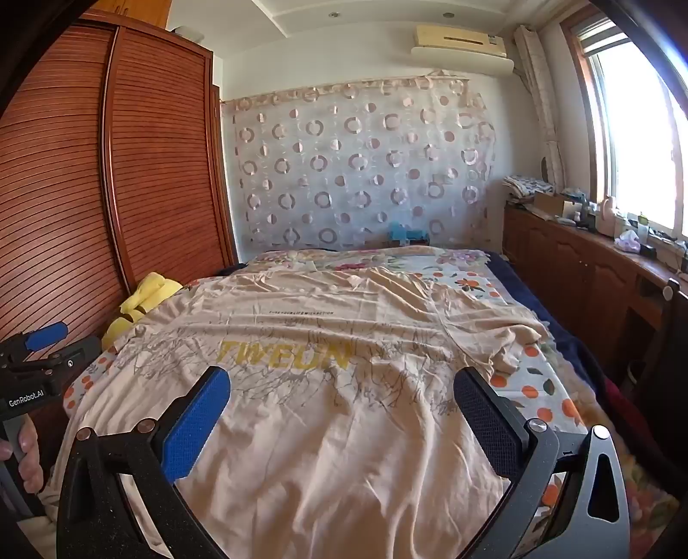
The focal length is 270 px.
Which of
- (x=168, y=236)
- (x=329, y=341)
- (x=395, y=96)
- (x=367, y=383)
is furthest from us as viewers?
(x=395, y=96)

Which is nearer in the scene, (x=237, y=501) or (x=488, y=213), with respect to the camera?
(x=237, y=501)

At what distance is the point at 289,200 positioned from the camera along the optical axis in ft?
7.158

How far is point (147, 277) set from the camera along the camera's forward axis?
2.331 feet

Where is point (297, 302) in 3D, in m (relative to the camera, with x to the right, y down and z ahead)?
(-0.074, 0.018, 0.443)

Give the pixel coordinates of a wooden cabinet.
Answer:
(580, 275)

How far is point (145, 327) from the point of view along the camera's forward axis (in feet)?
1.173

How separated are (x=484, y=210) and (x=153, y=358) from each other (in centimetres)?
234.9

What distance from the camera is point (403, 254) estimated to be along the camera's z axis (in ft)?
4.747

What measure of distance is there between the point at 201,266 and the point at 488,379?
133.6 cm

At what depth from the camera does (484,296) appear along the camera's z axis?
41.2cm

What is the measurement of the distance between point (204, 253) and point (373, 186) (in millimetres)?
1422

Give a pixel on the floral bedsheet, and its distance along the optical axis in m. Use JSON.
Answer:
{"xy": [529, 387], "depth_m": 0.223}

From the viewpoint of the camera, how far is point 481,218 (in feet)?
6.467

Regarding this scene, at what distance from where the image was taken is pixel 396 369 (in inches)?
10.20

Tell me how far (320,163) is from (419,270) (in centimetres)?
135.7

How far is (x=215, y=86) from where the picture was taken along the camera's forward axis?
1667mm

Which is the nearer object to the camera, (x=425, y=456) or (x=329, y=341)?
(x=425, y=456)

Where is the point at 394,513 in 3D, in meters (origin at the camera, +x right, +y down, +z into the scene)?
(0.034, 0.142, 0.124)
